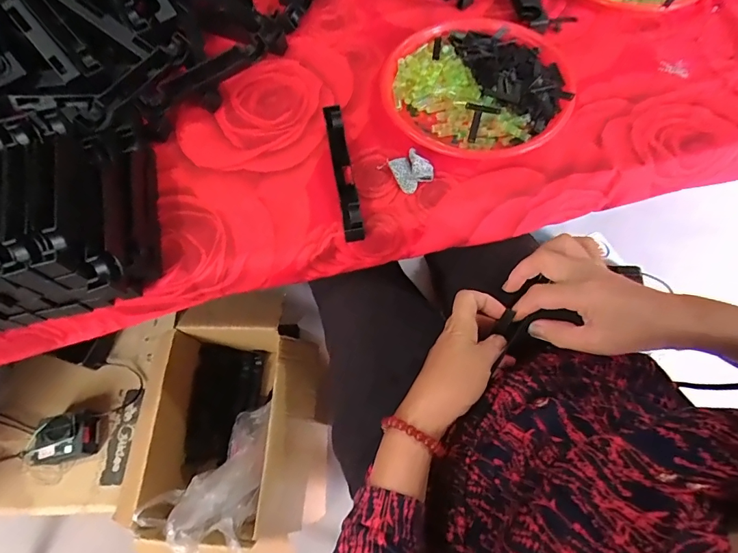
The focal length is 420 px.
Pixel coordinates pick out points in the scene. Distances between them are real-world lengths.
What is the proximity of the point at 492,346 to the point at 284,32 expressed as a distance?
0.56 m

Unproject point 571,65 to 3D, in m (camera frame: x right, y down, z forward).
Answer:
(0.323, -0.336, 0.672)

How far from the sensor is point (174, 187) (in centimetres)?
56.6

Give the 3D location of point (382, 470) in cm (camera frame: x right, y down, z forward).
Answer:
(1.1, 15.3, 33.4)

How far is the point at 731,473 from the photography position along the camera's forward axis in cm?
23.7

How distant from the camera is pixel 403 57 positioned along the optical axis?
1.963ft

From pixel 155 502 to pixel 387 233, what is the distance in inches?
21.22

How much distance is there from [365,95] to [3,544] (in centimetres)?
113.7

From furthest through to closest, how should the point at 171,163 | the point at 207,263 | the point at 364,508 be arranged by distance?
the point at 171,163 → the point at 207,263 → the point at 364,508

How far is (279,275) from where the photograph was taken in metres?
0.55

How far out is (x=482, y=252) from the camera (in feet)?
2.00

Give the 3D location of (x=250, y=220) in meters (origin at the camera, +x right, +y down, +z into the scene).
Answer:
(-0.155, -0.073, 0.549)

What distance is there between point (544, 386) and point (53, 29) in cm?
74.3

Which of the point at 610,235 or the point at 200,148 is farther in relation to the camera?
the point at 610,235

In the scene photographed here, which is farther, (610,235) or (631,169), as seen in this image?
(610,235)

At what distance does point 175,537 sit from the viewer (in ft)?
1.79

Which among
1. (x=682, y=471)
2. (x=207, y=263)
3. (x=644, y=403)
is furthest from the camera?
(x=207, y=263)

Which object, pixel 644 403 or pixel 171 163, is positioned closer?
pixel 644 403

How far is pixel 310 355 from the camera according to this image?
0.73 metres

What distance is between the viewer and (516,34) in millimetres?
645

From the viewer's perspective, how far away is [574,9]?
0.72m

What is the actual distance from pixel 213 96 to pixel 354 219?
0.31 meters

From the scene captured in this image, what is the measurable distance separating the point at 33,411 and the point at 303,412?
50.9 cm
